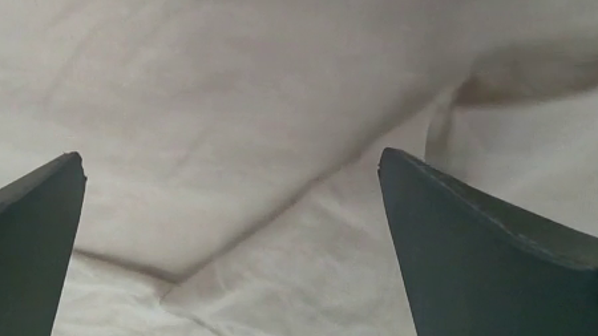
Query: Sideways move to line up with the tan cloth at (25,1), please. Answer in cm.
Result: 9cm left.
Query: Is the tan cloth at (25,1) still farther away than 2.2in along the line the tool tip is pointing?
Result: Yes.
